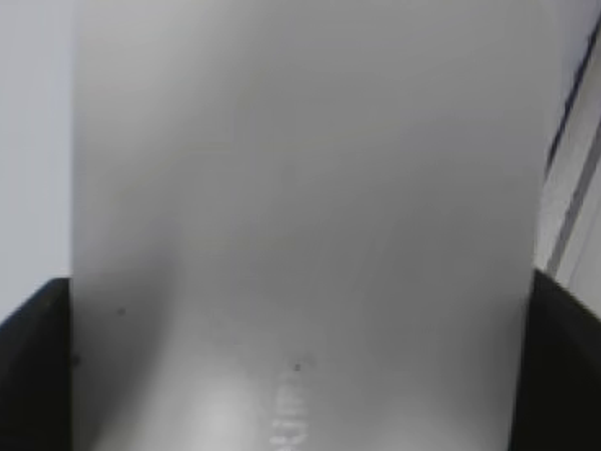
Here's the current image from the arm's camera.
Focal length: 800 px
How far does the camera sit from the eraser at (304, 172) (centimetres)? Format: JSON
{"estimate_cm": 10.2}

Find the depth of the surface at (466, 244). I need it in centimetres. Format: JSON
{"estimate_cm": 10.5}

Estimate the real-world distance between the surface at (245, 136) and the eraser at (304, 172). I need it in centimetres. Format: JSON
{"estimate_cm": 0.9}

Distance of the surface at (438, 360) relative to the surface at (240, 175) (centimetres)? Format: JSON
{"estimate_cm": 3.6}

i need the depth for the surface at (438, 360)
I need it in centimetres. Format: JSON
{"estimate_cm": 10.8}

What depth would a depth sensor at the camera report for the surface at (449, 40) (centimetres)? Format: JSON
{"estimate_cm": 9.8}

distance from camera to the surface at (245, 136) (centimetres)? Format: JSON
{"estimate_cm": 10.1}

